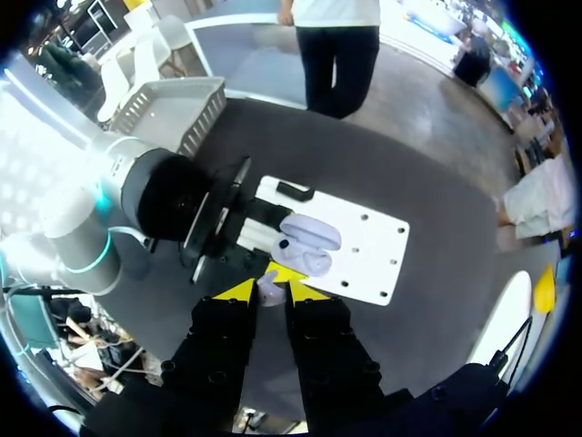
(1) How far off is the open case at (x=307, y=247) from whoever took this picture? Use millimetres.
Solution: 144 millimeters
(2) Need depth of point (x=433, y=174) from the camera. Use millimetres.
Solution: 324 millimeters
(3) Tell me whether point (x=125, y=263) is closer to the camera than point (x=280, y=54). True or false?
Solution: True
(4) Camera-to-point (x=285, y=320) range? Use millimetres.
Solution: 298 millimeters
